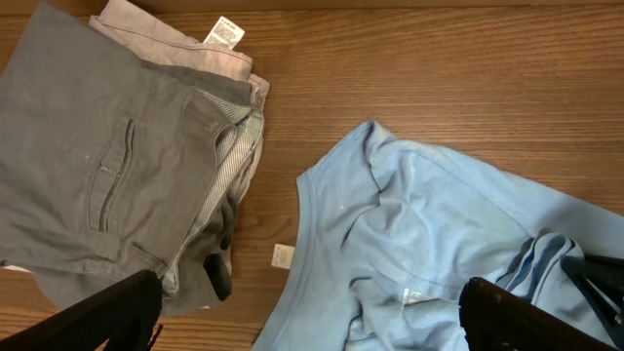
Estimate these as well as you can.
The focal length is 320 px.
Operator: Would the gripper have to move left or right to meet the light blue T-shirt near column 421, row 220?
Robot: Right.
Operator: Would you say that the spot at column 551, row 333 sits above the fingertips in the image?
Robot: No.
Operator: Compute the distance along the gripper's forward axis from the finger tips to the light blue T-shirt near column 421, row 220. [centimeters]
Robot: Roughly 22.4cm.
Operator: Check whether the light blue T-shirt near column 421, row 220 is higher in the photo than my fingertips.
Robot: Yes.
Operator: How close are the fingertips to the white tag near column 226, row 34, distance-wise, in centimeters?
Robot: Roughly 38.0cm.
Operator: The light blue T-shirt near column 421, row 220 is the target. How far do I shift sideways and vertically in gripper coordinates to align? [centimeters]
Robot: Right: 12.1cm, then down: 12.7cm.
